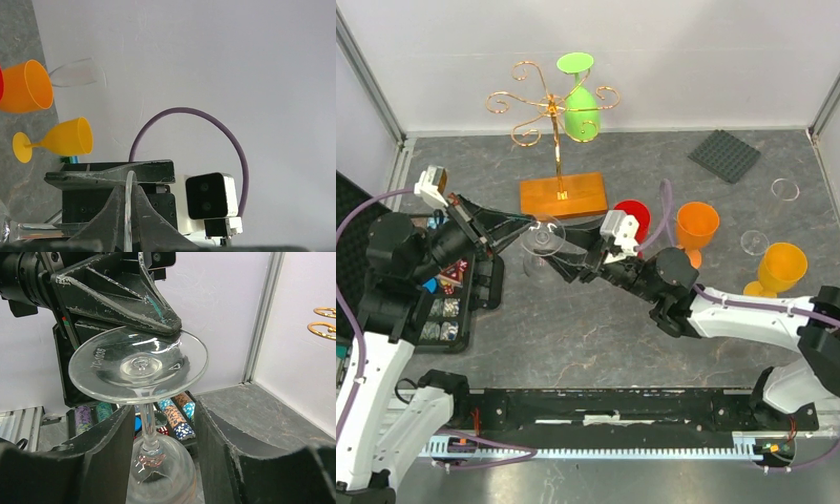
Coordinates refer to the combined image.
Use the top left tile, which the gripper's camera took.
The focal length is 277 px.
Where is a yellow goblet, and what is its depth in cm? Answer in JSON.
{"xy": [67, 136], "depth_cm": 60.0}
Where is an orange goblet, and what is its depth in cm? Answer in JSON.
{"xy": [26, 85], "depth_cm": 42.5}
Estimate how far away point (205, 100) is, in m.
0.825
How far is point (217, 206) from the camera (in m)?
0.255
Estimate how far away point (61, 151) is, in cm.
62.3
